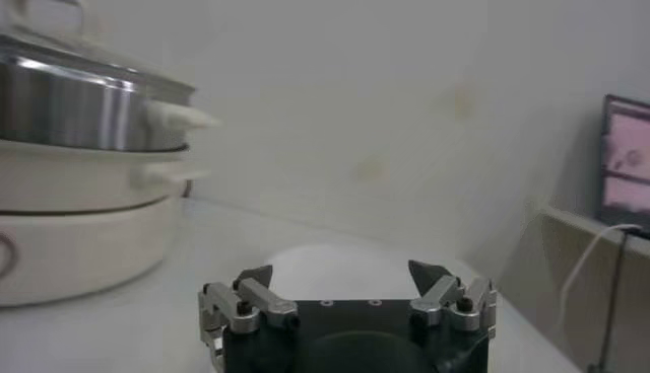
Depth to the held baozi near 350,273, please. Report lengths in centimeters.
I'd need a view that shows the held baozi, and this one doesn't.
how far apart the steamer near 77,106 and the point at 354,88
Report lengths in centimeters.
approx. 50.4 cm
